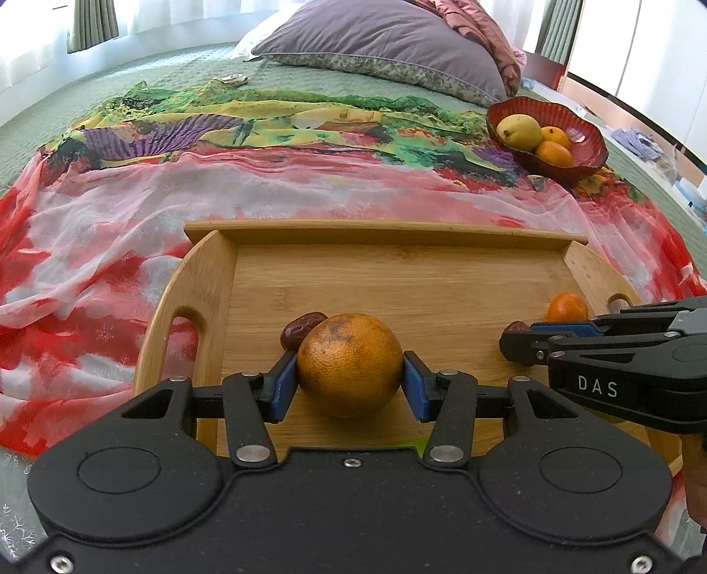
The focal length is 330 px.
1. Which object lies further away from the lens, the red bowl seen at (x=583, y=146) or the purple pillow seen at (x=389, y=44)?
purple pillow
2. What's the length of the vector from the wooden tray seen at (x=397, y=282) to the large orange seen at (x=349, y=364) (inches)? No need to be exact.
4
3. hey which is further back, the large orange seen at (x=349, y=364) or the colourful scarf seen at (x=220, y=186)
colourful scarf
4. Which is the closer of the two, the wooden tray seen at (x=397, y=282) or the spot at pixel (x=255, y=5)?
wooden tray seen at (x=397, y=282)
